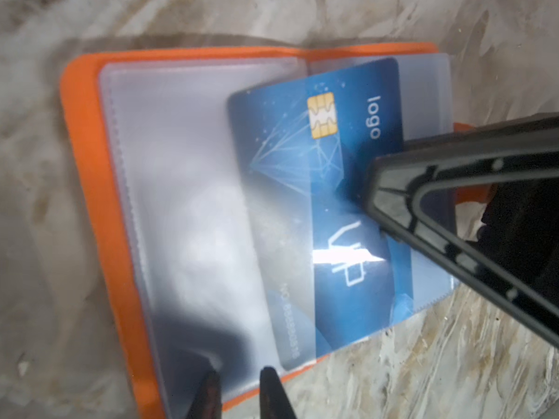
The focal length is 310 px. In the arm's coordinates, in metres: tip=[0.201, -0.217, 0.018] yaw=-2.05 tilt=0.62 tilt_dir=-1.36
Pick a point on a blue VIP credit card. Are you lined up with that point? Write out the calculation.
Blue VIP credit card: at (312, 128)
Spot straight below the gripper: (233, 388)
Error right in the picture: about 0.019 m
Error up in the picture: about 0.073 m
Picture right, in the arm's axes = (cos(yaw), sin(yaw)) = (cos(-2.05), sin(-2.05)) = (-0.461, -0.887)
Picture up, in the arm's axes = (-sin(yaw), cos(yaw)) = (0.887, -0.461)
Move = error right * picture right + error up * picture up = 0.019 * (-0.461, -0.887) + 0.073 * (0.887, -0.461) = (0.056, -0.051) m
Target = tip + move = (0.201, -0.217) + (0.056, -0.051) = (0.257, -0.268) m
Length of the move = sqrt(0.056^2 + (-0.051)^2) = 0.076 m
Lined up (within 0.02 m)? 0.076 >= 0.02, so no
